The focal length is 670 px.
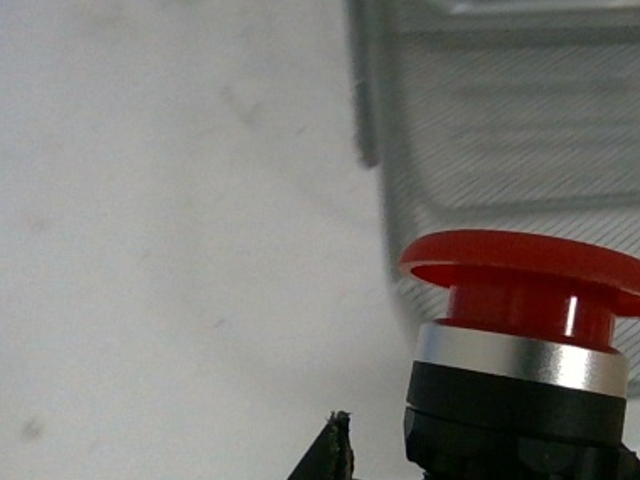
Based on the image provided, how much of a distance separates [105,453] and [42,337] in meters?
0.071

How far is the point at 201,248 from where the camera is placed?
36.9 cm

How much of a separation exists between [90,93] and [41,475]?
234 mm

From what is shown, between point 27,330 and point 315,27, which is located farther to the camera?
point 315,27

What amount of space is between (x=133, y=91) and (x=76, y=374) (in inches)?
7.35

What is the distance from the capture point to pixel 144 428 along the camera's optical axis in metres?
0.317

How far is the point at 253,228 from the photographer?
37.4cm

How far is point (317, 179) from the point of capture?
0.389 meters

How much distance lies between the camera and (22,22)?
0.478 meters

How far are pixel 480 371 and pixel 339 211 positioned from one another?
29.8 centimetres

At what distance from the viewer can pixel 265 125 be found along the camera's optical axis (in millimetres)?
414

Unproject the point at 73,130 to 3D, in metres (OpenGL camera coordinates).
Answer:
(-0.144, 0.064, -0.422)

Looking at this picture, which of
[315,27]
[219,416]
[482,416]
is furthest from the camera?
[315,27]

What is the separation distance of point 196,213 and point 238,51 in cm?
12.9

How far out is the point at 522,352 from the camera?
0.078 meters

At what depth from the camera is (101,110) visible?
1.412ft

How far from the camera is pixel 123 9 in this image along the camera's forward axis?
18.93 inches

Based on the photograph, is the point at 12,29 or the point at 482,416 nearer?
the point at 482,416

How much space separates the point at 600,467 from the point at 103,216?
346 mm

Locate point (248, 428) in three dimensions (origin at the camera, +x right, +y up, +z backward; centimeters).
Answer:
(-3.3, -8.8, -31.3)

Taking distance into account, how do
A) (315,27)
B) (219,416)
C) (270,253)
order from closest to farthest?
(219,416) → (270,253) → (315,27)

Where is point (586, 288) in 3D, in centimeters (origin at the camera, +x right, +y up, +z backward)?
(3.3, -0.6, -8.0)

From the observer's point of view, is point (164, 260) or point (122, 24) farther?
point (122, 24)
